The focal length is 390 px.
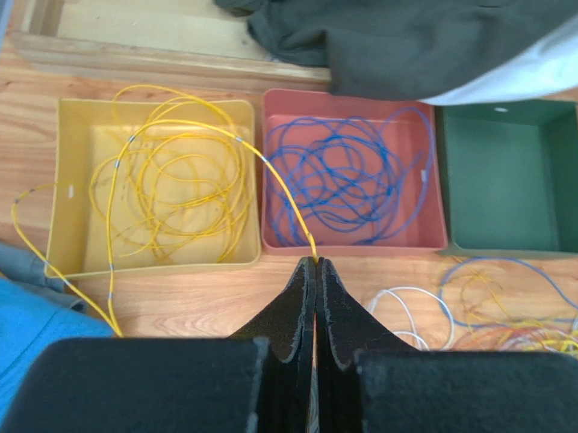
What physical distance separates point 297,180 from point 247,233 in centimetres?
8.9

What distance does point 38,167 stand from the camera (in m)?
0.462

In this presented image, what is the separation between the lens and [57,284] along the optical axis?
16.03 inches

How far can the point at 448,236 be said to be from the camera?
42.7 cm

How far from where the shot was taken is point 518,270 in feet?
1.568

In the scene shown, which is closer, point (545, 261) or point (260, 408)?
point (260, 408)

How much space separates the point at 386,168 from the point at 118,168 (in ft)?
1.056

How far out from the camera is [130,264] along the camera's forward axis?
0.444 meters

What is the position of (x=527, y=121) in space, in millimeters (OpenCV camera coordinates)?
(330, -132, 514)

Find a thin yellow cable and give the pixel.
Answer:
[276,180]

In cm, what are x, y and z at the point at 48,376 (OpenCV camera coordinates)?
(-1.9, 1.3, 3.2)

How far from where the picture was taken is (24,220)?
1.469 feet

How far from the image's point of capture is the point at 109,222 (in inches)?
17.79

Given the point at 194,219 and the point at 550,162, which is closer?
the point at 194,219

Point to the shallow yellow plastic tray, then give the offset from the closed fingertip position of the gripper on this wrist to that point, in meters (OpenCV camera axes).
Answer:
[64,189], offset (-0.236, -0.047, 0.260)

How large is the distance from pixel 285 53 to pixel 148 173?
213 mm

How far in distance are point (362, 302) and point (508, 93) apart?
0.272 metres

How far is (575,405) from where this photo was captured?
28 mm
